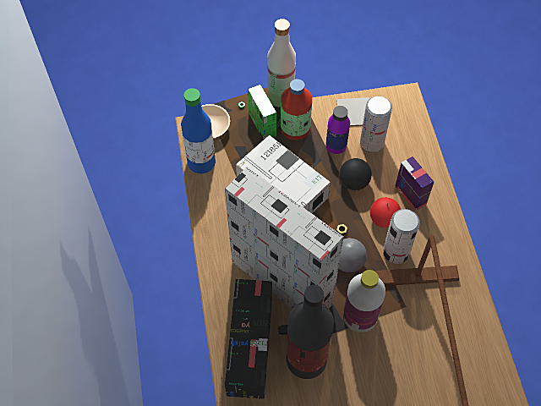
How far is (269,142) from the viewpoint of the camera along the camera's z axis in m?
1.625

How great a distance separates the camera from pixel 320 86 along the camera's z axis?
2.934 m

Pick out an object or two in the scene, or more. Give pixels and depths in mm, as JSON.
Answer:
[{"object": "box", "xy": [286, 173], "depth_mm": 1587}, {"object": "bottle", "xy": [309, 335], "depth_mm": 1266}]

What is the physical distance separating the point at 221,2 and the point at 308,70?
0.485m

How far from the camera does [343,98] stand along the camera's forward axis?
1.763 meters

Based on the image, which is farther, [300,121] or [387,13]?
[387,13]

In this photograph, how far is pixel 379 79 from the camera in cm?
295.0

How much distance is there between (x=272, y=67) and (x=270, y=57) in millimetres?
23

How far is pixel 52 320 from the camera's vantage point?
125.6 centimetres

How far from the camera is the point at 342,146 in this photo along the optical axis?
166.8 cm

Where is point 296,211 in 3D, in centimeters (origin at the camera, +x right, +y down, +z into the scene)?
(4.2, 1.5, 129.1)

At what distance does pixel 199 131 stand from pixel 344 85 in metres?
1.487

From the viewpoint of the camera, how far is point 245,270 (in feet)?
5.037

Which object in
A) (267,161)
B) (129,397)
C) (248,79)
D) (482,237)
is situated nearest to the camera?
(267,161)

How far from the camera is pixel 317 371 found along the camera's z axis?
4.644 ft

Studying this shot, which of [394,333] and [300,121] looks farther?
[300,121]

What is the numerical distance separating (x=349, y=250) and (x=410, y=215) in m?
0.134

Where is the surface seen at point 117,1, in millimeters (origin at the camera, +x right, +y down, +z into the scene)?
(-616, -810, 3154)
